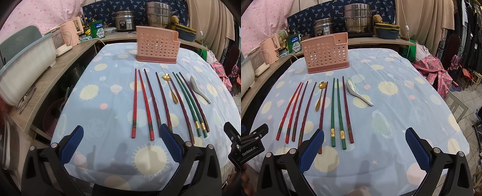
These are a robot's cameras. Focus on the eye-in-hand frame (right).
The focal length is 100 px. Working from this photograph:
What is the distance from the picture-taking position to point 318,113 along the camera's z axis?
23.6 cm

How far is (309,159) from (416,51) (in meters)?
1.100

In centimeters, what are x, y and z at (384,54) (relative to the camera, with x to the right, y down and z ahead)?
(13.2, -24.9, 52.7)

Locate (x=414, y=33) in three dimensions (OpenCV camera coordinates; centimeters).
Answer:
(68.2, -86.2, 99.7)

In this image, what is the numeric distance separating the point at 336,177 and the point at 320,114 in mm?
146

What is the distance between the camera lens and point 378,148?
0.170 metres

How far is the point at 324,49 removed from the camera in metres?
0.335

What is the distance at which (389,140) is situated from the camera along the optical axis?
0.594 ft

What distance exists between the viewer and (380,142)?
17.9 centimetres

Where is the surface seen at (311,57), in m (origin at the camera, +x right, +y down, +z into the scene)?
(-0.199, -0.162, 0.346)

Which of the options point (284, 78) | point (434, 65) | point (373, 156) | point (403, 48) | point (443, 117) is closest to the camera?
point (373, 156)

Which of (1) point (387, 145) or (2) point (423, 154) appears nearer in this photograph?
(2) point (423, 154)

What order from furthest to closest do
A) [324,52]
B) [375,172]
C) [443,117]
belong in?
[324,52], [443,117], [375,172]

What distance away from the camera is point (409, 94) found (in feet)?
0.893

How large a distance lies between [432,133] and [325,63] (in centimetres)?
42.7

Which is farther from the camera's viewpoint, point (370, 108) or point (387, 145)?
point (370, 108)

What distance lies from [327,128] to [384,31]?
87.2cm

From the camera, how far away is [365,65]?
409mm

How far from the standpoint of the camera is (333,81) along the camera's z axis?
0.329 meters

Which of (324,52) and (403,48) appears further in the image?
(403,48)

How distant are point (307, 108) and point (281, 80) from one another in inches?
11.80

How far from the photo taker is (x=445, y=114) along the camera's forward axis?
0.695 ft

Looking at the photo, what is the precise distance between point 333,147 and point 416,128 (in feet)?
0.594
